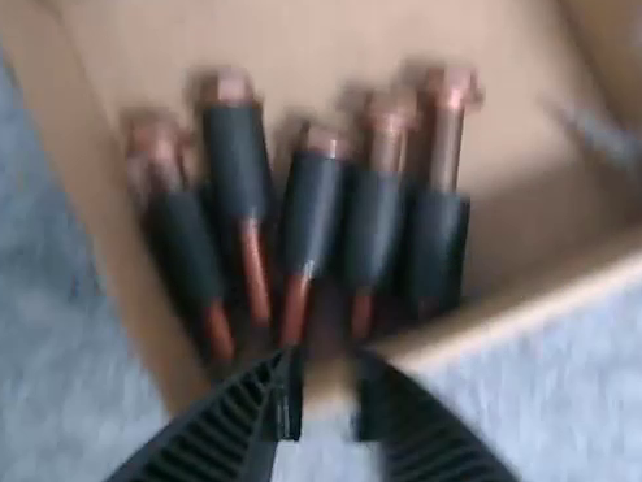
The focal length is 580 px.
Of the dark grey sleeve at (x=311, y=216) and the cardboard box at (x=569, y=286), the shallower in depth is the cardboard box.
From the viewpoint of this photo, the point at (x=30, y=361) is 190 millimeters away.
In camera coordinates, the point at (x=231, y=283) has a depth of 184 millimeters.
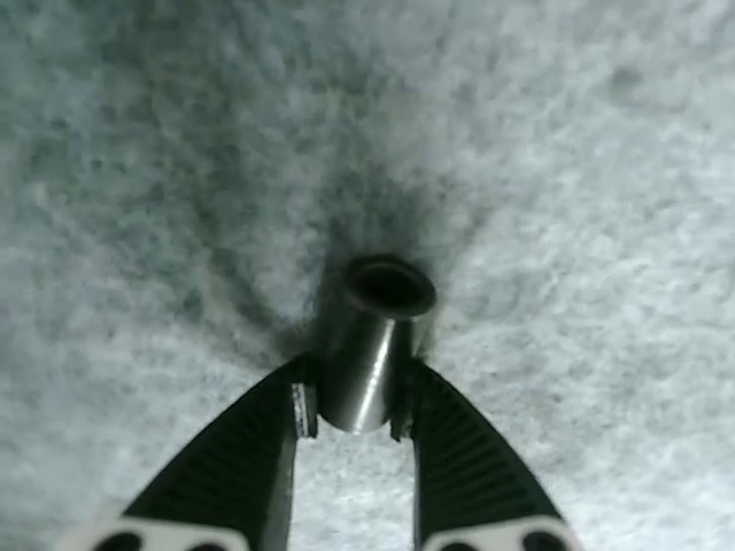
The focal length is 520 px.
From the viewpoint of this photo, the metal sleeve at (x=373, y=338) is 99 millimeters away.
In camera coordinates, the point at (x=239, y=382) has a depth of 120 millimeters.
